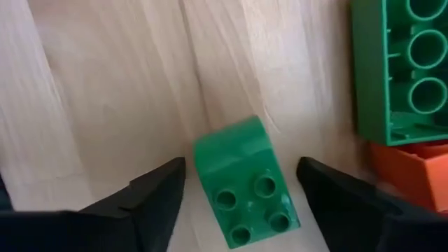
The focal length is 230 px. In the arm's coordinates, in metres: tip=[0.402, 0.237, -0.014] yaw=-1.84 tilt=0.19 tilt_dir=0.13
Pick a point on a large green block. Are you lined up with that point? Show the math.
Large green block: pixel (402, 70)
Going straight down, the gripper lands at: (247, 165)
Gap right in the image ≈ 0.057 m
Gap up in the image ≈ 0.044 m
Image right, in the arm's axes = (cos(yaw), sin(yaw)) = (cos(-1.84), sin(-1.84)) = (-0.266, -0.964)
Image up, in the arm's axes = (-sin(yaw), cos(yaw)) = (0.964, -0.266)
Move = gap right × image right + gap up × image up = 0.057 × (-0.266, -0.964) + 0.044 × (0.964, -0.266) = (0.027, -0.067) m
Goal = tip + move = (0.402, 0.237) + (0.027, -0.067) = (0.429, 0.170) m
Length of the move = √(0.027² + (-0.067)²) = 0.072 m
Lined up (within 0.02 m)? 0.072 ≥ 0.02, so no
